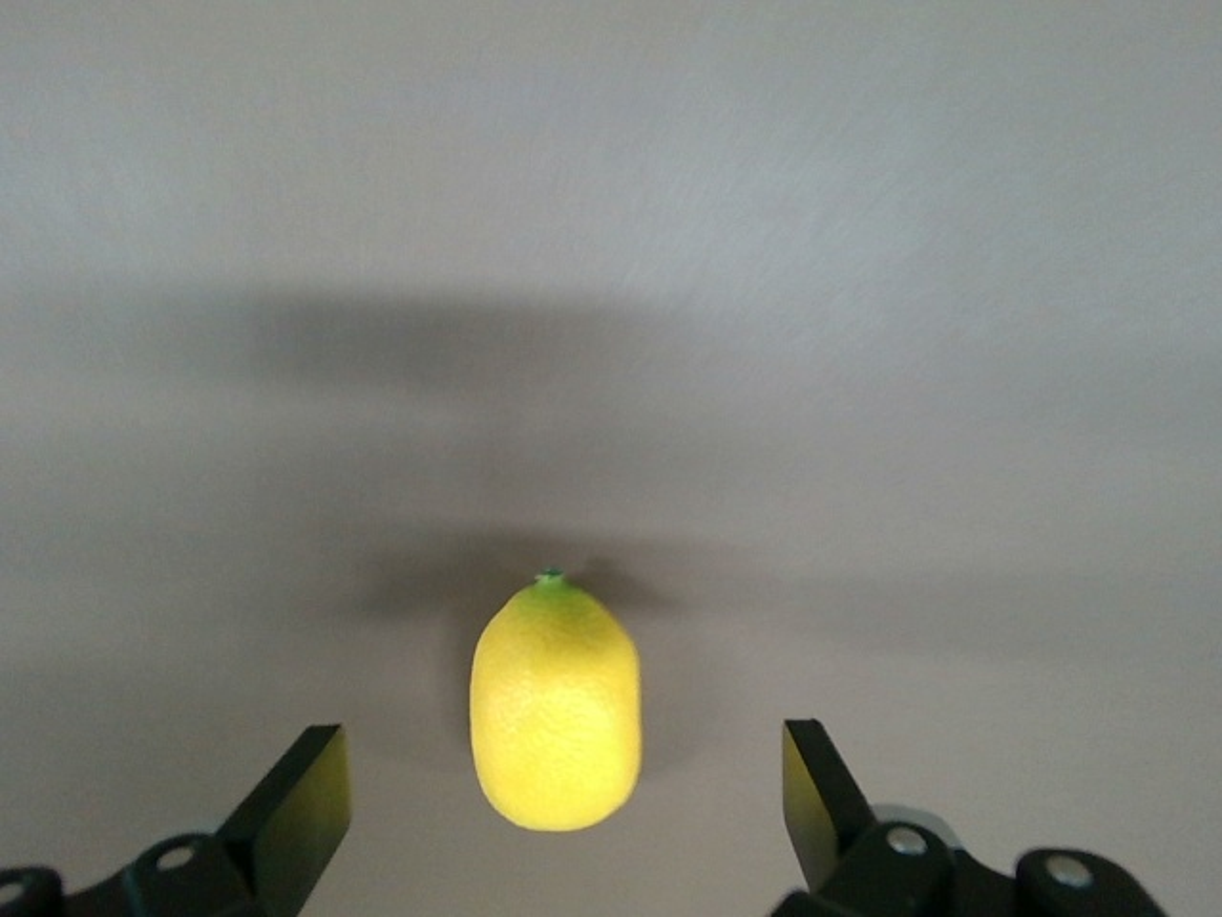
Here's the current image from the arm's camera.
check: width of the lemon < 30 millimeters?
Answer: no
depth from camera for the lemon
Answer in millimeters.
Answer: The lemon has a depth from the camera of 222 millimeters.
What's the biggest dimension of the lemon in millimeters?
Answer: The longest measurement of the lemon is around 83 millimeters.
